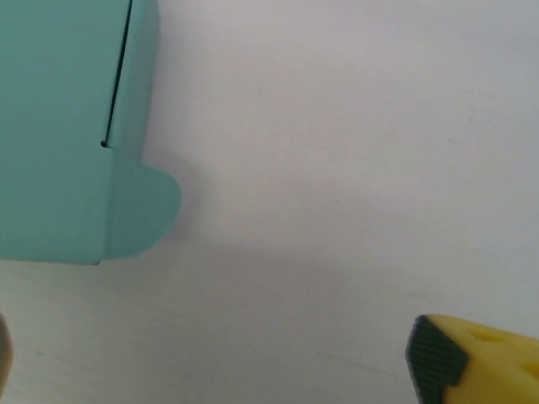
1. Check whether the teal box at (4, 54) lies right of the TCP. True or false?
False.
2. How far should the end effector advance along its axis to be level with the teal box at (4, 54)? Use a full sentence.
Along where the gripper points, the separation between its tips and the teal box at (4, 54) is 0.09 meters.
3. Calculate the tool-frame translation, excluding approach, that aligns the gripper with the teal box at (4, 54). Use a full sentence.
The sideways and vertical offset from the gripper's axis to the teal box at (4, 54) is 0.08 meters to the left and 0.04 meters up.
